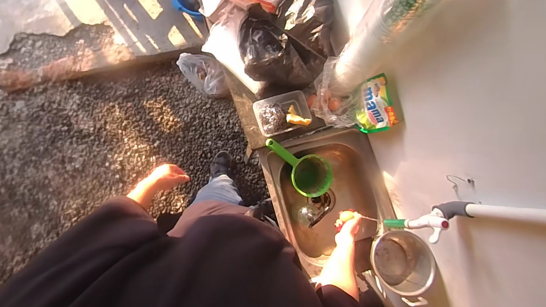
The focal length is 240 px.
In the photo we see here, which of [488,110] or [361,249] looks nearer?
[488,110]

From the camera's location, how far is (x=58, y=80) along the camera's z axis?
1.41 meters

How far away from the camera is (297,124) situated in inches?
29.61

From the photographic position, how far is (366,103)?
69.4 centimetres

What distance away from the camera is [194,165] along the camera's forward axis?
1.47 metres

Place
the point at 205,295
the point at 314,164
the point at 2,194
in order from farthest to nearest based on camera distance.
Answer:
the point at 2,194
the point at 314,164
the point at 205,295

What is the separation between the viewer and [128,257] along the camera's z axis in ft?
0.81

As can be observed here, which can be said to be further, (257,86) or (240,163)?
(240,163)

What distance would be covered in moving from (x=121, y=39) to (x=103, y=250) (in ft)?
5.20

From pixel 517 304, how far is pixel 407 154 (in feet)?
1.23

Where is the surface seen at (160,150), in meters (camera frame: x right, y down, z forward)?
(-0.688, -0.020, 1.445)

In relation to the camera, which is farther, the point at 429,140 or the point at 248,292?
the point at 429,140

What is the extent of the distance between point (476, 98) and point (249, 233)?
47.6 cm

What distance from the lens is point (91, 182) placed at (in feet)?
4.60

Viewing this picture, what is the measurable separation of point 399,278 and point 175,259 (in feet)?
2.45

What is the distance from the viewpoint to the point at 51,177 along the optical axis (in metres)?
1.38

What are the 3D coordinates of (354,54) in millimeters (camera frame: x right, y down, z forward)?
(208, -251, 605)

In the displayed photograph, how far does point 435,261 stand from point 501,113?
499 mm

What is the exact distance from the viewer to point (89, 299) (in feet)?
0.61

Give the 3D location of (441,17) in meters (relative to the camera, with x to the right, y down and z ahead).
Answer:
(0.329, -0.266, 0.462)

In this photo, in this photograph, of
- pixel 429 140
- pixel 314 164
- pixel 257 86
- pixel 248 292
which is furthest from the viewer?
pixel 314 164

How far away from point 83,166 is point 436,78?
1742 millimetres

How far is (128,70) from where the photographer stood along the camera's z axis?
144.2cm
